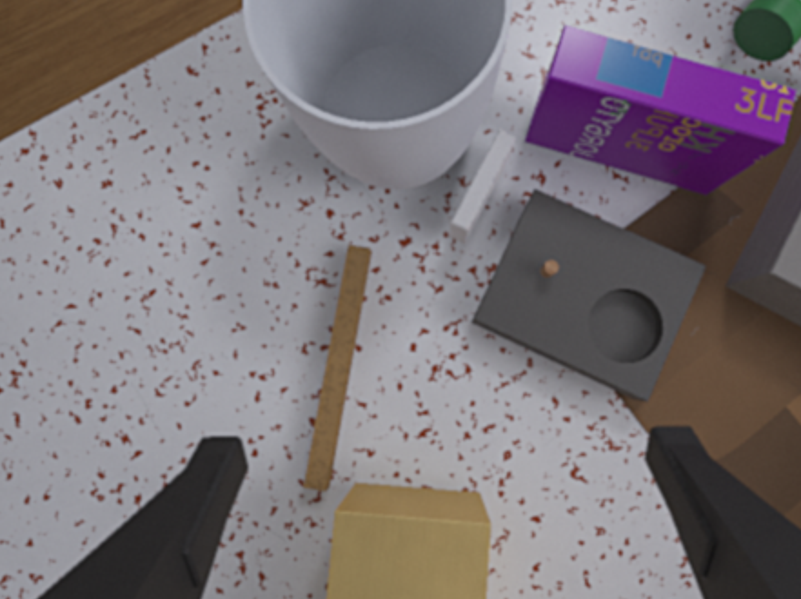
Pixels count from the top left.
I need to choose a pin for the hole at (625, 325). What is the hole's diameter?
Around 3.5 cm

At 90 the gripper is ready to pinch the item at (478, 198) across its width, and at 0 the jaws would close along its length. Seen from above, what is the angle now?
Around 61°

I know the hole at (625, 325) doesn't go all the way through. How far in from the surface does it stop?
Around 0.9 cm

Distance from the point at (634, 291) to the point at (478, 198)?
Around 8.6 cm

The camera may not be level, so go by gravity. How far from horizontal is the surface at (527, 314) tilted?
Around 0°

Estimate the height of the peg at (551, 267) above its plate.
Around 1.0 cm

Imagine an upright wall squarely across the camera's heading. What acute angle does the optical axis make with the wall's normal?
Around 82°

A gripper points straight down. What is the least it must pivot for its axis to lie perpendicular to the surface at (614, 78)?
Around 0°

